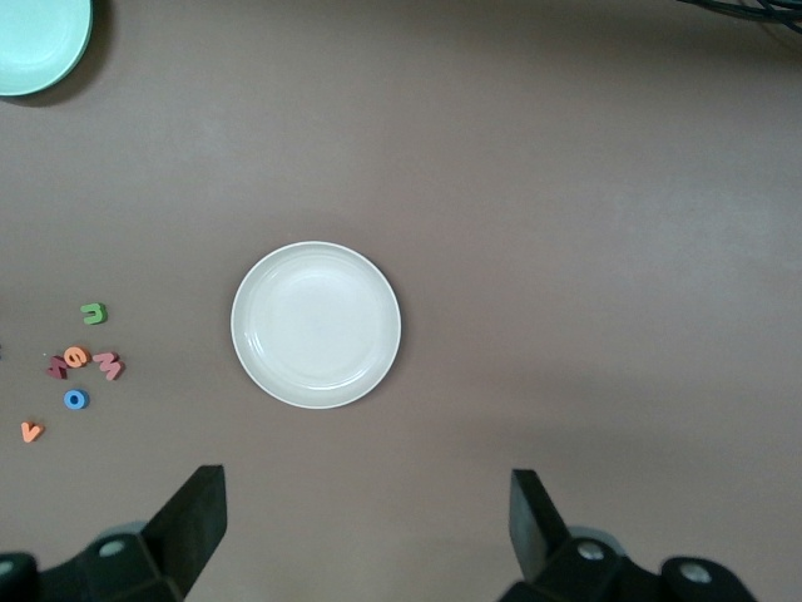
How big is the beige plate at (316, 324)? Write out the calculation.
True size ≈ 20.0 cm
Opposite edges: (231, 325), (401, 325)
Size in the image = 401 − 231 = 170 px
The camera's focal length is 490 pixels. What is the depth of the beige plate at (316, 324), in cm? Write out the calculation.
Distance = focal length × true size / size in the image = 490 × 20.0 / 170 = 57.6 cm
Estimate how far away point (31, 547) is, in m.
0.629
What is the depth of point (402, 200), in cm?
57.3
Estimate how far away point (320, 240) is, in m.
0.579
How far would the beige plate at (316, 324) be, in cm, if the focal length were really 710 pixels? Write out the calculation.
Distance = focal length × true size / size in the image = 710 × 20.0 / 170 = 83.5 cm
